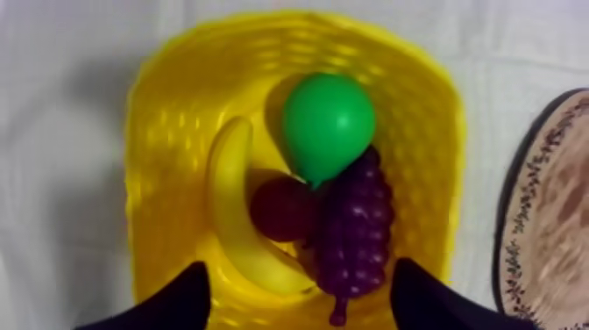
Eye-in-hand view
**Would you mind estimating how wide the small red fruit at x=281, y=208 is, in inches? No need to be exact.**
About 2 in

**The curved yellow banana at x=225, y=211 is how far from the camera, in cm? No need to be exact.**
About 25 cm

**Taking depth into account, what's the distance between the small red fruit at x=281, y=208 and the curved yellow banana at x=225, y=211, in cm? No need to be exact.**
About 4 cm

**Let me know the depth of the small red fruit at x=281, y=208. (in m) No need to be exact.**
About 0.24 m

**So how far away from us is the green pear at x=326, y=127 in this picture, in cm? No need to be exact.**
About 22 cm

